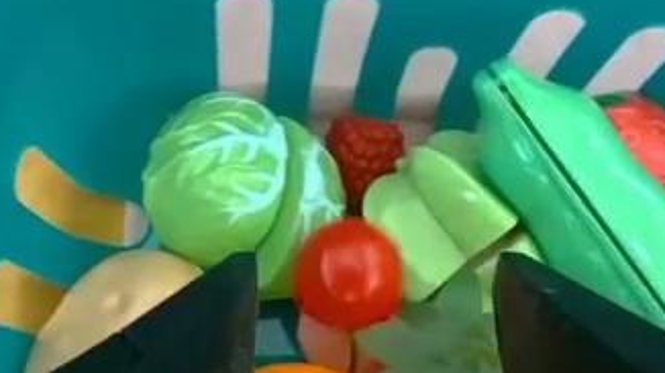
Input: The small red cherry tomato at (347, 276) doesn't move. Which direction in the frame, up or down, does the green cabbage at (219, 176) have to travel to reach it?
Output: down
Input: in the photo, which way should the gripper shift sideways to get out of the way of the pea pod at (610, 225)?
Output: left
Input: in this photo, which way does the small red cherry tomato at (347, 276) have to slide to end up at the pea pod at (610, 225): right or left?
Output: right
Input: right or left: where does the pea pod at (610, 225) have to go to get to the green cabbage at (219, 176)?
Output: left
